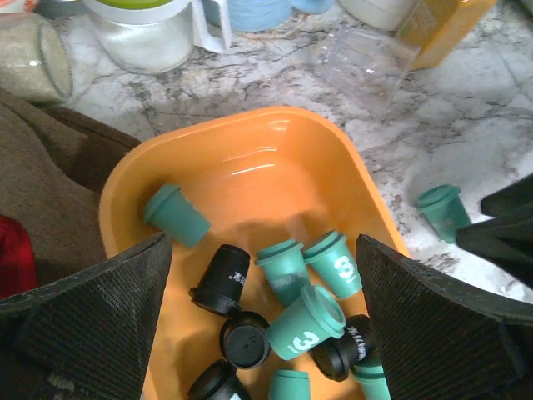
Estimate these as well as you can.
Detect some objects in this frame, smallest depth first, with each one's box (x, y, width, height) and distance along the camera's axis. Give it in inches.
- green plastic cup: [266, 285, 80, 75], 7.4 in
- black plastic cup: [219, 311, 52, 58], 7.5 in
- red object: [0, 215, 37, 84], 7.8 in
- black plastic cup: [311, 315, 65, 67], 7.9 in
- black plastic cup: [189, 244, 61, 73], 8.0 in
- brown cloth: [0, 89, 139, 196], 8.1 in
- green plastic cup: [256, 239, 54, 69], 8.6 in
- green plastic cup: [143, 184, 67, 64], 8.6 in
- glass jar: [0, 13, 72, 91], 8.8 in
- green plastic cup: [304, 231, 58, 68], 8.8 in
- white container: [82, 0, 150, 74], 10.2 in
- orange plastic bin: [99, 107, 308, 293], 10.4 in
- orange box: [396, 0, 100, 70], 11.1 in
- clear plastic cup: [313, 28, 107, 90], 12.5 in

